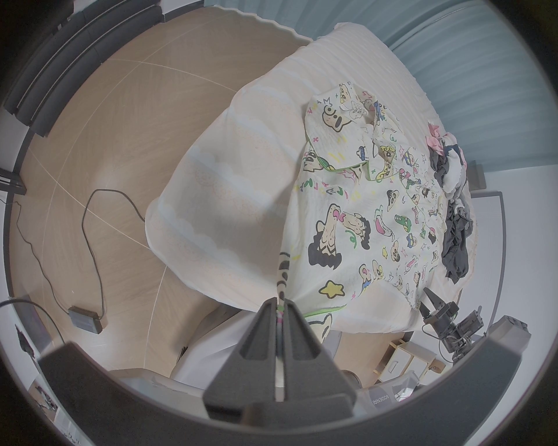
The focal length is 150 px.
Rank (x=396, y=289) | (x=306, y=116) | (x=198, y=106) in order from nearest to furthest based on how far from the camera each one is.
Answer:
1. (x=306, y=116)
2. (x=396, y=289)
3. (x=198, y=106)

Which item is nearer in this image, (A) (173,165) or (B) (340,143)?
(B) (340,143)

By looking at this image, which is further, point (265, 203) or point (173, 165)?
point (173, 165)

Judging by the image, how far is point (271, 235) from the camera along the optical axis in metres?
0.171

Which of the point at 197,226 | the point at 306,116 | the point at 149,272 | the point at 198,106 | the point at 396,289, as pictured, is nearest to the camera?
the point at 197,226

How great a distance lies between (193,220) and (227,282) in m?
0.082

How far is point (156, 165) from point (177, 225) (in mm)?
546

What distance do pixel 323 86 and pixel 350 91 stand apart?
5.9 cm

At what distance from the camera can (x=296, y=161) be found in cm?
19.3

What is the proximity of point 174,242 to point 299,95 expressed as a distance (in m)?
0.285

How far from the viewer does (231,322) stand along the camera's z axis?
35.6 centimetres

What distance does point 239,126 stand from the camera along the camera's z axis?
171mm

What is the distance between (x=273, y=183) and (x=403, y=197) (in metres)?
0.264

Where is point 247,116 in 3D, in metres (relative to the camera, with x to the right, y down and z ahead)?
(-0.042, -0.144, 0.175)

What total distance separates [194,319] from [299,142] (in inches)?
28.10

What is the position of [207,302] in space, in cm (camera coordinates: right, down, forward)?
(-28.8, 32.2, 53.3)

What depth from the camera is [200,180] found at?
6.11 inches

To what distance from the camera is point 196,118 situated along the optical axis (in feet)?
1.730

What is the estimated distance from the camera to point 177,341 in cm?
47.7

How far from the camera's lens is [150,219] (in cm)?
15.8

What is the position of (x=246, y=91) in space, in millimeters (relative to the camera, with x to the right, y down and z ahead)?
(-49, -199, 181)

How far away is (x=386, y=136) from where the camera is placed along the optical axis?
256 millimetres

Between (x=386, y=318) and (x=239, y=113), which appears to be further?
(x=386, y=318)
